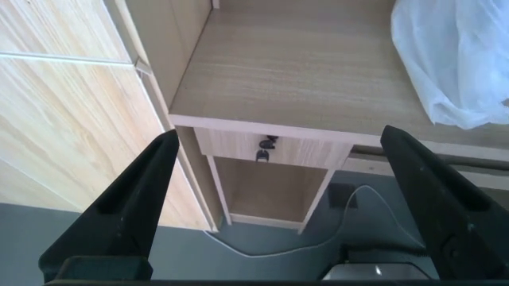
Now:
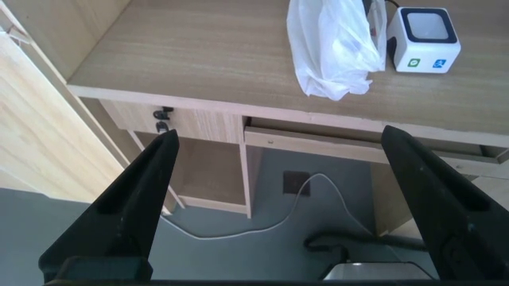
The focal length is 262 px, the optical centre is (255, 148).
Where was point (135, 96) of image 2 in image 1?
[246, 126]
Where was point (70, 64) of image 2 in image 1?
[169, 91]
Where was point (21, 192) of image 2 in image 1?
[56, 210]
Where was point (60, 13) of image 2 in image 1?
[168, 38]
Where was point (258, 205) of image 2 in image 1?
hidden
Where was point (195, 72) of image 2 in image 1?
[305, 98]
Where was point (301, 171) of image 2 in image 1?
[346, 184]
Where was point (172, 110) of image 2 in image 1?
[276, 138]
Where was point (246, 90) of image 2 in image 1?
[366, 119]
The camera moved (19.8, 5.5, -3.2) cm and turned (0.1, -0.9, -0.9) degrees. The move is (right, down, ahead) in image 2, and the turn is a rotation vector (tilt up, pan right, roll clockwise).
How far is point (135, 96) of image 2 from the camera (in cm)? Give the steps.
In image 1: (246, 126)
Lens distortion: small
Without the rotation = (246, 126) rotated by (-0.1, 0.9, 0.9) degrees = (250, 126)
Parallax in x = 250 - 135 = 115 px
Pixels from centre = 250 - 255 = -5 px
Depth = (focal length * move right - pixels from centre * move ahead) / parallax = (262 * 19.8 - (-5) * (-3.2)) / 115 = (5187.6 - 16) / 115 = 5171.6 / 115 = 45.0 cm
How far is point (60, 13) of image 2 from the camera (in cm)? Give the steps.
In image 1: (168, 38)
Lens distortion: small
Without the rotation = (168, 38) rotated by (-0.1, 0.9, 0.9) degrees = (174, 38)
Parallax in x = 174 - 60 = 114 px
Pixels from centre = 174 - 255 = -81 px
Depth = (focal length * move right - pixels from centre * move ahead) / parallax = (262 * 19.8 - (-81) * (-3.2)) / 114 = (5187.6 - 259.2) / 114 = 4928.4 / 114 = 43.2 cm
